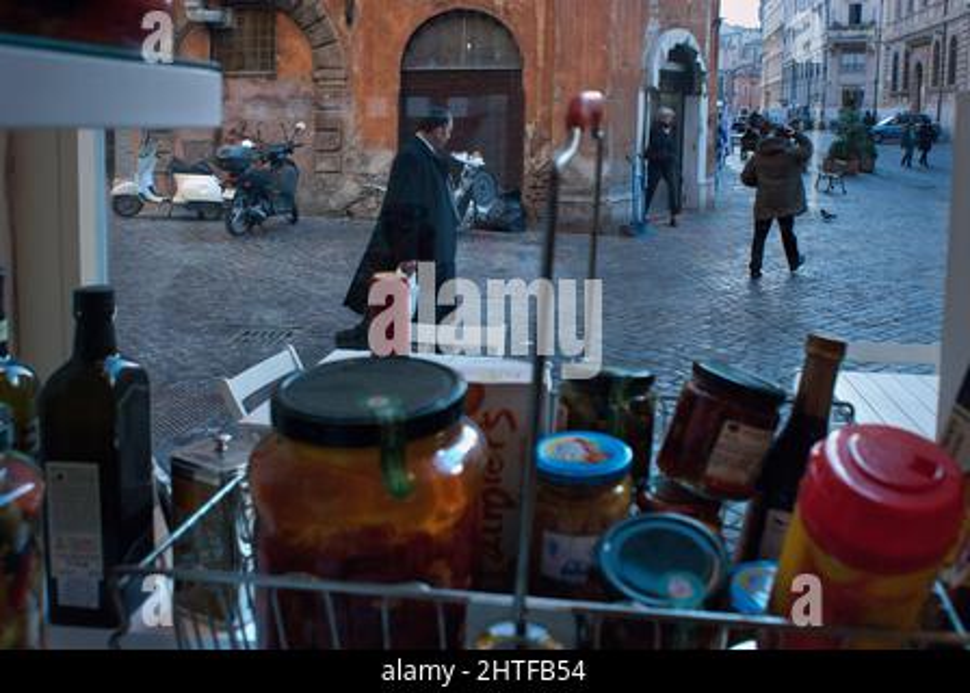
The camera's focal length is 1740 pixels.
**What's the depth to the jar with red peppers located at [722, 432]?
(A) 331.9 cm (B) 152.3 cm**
B

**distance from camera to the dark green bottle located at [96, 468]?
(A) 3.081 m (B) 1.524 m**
B

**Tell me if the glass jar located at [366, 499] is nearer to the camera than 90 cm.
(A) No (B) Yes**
A

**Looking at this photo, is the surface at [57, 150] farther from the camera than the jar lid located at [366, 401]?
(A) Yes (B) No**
A

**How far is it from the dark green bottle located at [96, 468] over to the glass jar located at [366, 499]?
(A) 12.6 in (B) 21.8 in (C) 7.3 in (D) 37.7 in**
A

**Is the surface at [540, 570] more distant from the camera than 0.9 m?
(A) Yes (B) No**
A

